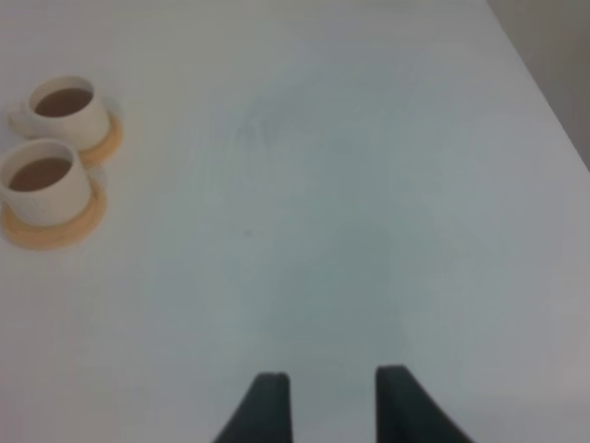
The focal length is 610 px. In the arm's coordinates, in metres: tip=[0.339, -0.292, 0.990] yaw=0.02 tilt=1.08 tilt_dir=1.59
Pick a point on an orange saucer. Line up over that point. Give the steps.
Orange saucer: at (53, 230)
Where the gripper would land: below the picture
Gap right in the picture: about -0.175 m
Gap up in the picture: about 0.240 m
Picture right, in the arm's axes = (cos(yaw), sin(yaw)) = (cos(0.02), sin(0.02)) = (1.000, 0.020)
Picture up, in the arm's axes = (-sin(yaw), cos(yaw)) = (-0.020, 1.000)
Move = gap right * picture right + gap up * picture up = -0.175 * (1.000, 0.020) + 0.240 * (-0.020, 1.000) = (-0.180, 0.236) m
New position = tip + move = (0.339, -0.292) + (-0.180, 0.236) = (0.159, -0.056) m
Length of the move = sqrt((-0.180)^2 + 0.236^2) = 0.297 m
Lined up before moving (within 0.02 m)? 0.297 >= 0.02, so no
